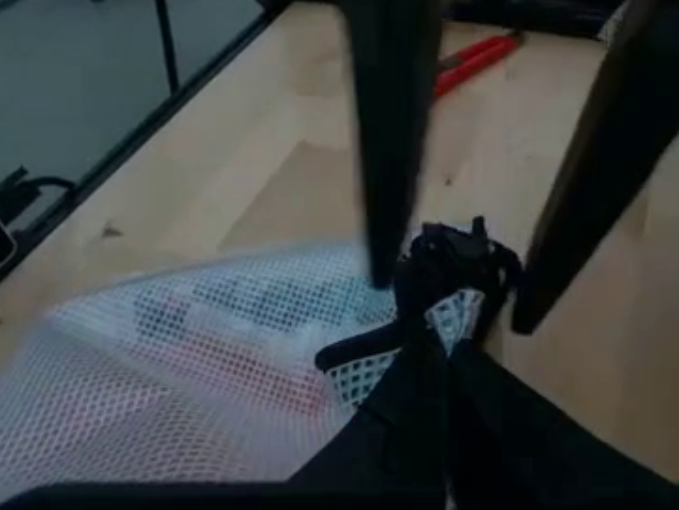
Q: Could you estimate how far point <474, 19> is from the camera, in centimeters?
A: ~60.8 centimeters.
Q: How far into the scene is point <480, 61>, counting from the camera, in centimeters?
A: ~55.0 centimeters.
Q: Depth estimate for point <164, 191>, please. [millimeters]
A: ~461 millimeters.
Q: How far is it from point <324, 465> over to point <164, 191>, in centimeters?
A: ~42.4 centimeters.
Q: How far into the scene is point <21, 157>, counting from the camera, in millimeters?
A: ~1763 millimeters.
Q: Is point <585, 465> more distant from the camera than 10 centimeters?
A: No.
